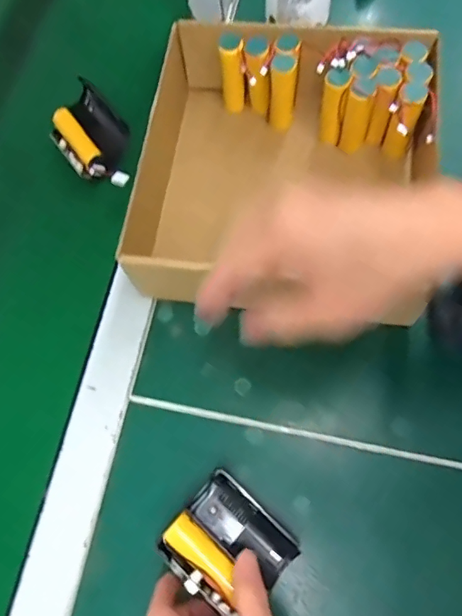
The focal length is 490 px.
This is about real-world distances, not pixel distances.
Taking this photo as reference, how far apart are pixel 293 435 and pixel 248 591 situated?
11.3 centimetres

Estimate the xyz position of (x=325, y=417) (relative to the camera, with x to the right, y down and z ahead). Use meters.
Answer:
(0.073, 0.085, 0.383)

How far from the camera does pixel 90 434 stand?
15.15 inches

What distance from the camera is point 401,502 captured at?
0.36 meters

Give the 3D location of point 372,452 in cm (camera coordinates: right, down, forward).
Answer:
(10.6, 10.9, 37.1)

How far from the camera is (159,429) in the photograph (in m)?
0.39

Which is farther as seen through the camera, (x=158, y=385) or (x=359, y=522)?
(x=158, y=385)

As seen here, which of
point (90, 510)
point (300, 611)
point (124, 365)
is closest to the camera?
point (300, 611)

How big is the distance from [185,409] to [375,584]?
183 mm

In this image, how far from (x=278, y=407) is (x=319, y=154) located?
0.25m

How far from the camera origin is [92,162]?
1.481ft

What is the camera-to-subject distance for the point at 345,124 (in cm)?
42.9

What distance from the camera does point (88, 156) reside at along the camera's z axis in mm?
450

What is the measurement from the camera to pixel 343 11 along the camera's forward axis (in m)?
0.56

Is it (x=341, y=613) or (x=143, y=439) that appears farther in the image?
(x=143, y=439)

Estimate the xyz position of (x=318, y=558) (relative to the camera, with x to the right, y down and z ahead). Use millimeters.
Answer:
(62, 179, 352)

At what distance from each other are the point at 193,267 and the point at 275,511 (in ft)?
0.62

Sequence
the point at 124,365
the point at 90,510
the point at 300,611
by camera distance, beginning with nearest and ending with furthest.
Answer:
1. the point at 300,611
2. the point at 90,510
3. the point at 124,365

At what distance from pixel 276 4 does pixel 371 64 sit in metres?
0.12

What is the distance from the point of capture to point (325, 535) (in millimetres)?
357

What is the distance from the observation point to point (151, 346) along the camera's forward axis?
0.41 m

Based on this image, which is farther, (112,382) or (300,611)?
(112,382)

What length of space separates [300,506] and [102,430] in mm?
162
